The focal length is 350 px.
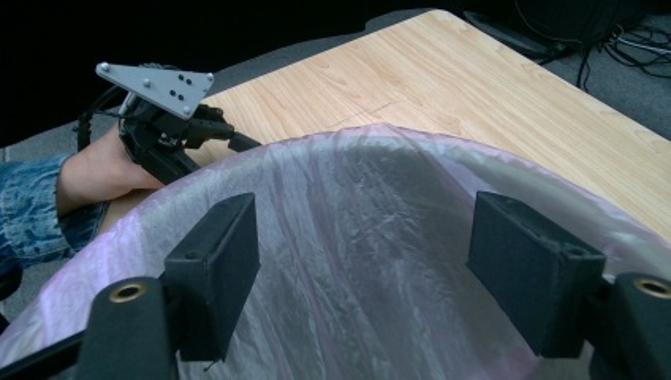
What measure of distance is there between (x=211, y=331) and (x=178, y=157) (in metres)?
0.29

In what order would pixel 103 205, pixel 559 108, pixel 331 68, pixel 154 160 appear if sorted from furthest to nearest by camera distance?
pixel 331 68
pixel 559 108
pixel 103 205
pixel 154 160

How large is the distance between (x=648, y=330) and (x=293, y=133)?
1.328 ft

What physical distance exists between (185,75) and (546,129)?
40.1 centimetres

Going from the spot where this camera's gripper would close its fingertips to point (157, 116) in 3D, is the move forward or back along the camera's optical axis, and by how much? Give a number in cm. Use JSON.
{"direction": "forward", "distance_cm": 19.0}

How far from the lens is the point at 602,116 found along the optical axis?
1.362ft

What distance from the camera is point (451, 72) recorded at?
0.49 metres

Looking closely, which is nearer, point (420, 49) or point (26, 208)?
point (26, 208)

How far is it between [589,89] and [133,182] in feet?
5.60

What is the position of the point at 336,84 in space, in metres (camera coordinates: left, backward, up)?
(-0.002, -0.484, 0.148)

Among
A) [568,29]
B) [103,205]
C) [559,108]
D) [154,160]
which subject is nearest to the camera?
[154,160]

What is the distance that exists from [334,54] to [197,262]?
1.679 feet

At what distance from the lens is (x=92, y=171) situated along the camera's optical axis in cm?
33.2

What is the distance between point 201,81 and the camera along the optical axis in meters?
0.32

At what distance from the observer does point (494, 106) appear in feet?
1.44

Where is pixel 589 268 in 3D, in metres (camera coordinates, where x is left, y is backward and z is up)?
(-0.048, -0.065, -0.015)

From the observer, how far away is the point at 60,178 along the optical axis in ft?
1.10

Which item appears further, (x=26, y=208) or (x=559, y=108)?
(x=559, y=108)

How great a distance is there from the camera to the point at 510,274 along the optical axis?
0.08 meters

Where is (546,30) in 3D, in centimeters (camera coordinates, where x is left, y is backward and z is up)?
(-90.3, -145.4, 67.7)

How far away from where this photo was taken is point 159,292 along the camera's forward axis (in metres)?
0.06

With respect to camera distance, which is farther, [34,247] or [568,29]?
[568,29]

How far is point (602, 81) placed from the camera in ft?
4.72

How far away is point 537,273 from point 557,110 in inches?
17.36

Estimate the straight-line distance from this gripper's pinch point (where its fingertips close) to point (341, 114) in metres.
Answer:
0.35

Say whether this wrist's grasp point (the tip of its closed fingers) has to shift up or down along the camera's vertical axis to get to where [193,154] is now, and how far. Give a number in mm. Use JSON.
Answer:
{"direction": "up", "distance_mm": 50}

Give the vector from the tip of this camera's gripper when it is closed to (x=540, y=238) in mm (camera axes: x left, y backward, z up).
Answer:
(-35, 40, -4)
